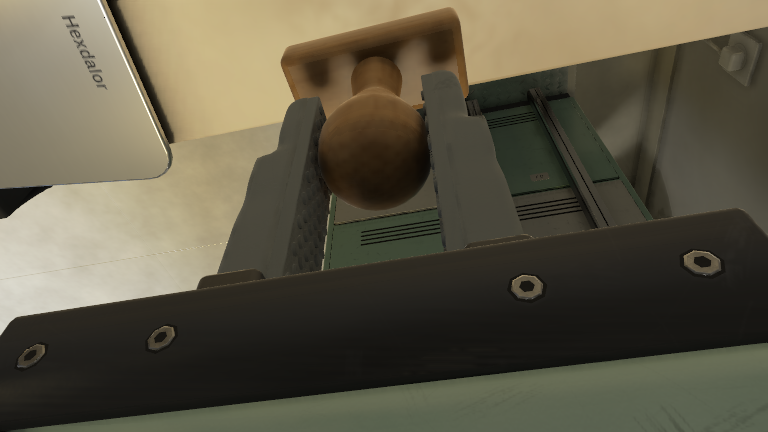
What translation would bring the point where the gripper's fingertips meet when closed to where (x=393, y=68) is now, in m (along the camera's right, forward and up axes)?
(0.006, 0.008, 0.017)

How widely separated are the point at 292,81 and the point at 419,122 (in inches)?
2.44

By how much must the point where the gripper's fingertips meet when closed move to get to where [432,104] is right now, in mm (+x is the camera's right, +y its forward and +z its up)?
(15, -23, -3)

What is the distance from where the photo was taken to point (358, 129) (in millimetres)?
116

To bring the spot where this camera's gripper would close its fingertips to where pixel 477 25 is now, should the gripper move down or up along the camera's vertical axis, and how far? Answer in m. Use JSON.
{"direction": "up", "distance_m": 0.074}

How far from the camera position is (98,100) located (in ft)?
0.90

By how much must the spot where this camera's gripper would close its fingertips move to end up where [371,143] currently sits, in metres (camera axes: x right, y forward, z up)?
(-0.001, -0.033, -0.015)

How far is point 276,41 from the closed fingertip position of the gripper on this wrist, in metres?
0.15

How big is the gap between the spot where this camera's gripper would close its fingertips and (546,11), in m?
0.16

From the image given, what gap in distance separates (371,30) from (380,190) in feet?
0.23

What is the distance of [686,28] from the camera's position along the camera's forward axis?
0.873 feet

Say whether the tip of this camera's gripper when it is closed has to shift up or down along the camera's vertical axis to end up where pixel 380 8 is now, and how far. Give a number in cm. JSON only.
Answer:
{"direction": "up", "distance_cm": 8.0}

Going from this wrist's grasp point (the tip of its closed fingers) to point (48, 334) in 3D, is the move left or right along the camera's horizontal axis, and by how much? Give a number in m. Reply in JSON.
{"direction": "left", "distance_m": 0.049}

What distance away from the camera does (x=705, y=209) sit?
111.7cm

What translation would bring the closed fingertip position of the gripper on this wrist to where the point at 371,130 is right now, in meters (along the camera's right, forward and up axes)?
(-0.001, -0.033, -0.011)

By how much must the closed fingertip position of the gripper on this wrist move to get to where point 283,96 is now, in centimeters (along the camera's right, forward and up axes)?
(-5.9, 14.2, 4.1)

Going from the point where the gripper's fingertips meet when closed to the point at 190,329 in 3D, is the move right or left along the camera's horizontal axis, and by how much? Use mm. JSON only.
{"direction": "left", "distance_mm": 25}

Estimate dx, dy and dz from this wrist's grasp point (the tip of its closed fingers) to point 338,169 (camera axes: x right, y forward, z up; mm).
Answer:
(-9, -29, -20)

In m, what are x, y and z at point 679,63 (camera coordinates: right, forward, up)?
(0.701, 1.125, 0.362)
